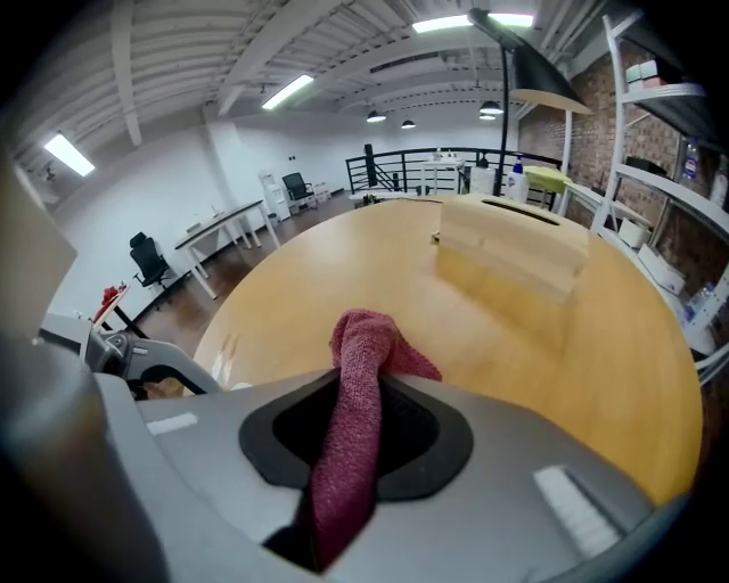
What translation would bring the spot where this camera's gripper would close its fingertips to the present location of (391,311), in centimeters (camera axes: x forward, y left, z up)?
(10.6, -4.4, 2.1)

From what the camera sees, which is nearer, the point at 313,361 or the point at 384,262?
the point at 313,361

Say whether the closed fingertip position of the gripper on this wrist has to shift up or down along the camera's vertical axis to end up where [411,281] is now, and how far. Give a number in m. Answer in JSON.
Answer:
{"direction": "up", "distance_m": 0.059}

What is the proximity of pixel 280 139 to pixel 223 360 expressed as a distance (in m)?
4.729

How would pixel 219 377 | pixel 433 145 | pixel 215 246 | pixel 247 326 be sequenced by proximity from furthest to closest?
pixel 433 145 → pixel 215 246 → pixel 247 326 → pixel 219 377

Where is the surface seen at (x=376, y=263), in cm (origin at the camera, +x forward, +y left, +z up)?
(30.0, -2.6, 3.9)

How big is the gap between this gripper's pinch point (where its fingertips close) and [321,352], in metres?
0.091

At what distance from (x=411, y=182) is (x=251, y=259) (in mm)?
3483

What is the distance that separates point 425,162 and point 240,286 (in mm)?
2904

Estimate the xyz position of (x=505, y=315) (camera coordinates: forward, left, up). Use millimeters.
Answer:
(167, -169, -36)

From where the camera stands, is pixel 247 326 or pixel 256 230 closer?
pixel 247 326

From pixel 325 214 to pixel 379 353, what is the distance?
360.3 cm

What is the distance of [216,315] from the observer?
0.900 feet

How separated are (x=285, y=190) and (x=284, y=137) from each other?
130.8cm

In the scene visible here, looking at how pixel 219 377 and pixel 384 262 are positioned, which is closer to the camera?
pixel 219 377

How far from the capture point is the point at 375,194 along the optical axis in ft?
10.939

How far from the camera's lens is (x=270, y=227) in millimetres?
2212

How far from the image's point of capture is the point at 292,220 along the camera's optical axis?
11.309 ft

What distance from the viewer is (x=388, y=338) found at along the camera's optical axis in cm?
11.0

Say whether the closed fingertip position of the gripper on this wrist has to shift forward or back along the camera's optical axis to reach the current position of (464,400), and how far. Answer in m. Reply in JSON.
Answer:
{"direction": "back", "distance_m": 0.048}

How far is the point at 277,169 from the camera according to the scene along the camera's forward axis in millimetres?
3228

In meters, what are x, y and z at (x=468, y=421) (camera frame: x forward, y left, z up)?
(0.045, -0.038, -0.048)

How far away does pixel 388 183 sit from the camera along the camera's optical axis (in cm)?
363.8

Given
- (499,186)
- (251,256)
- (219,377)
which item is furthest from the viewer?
(251,256)

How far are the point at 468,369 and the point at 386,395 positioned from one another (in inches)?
4.15

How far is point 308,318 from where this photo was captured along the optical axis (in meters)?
0.231

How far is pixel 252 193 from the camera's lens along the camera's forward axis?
3.018m
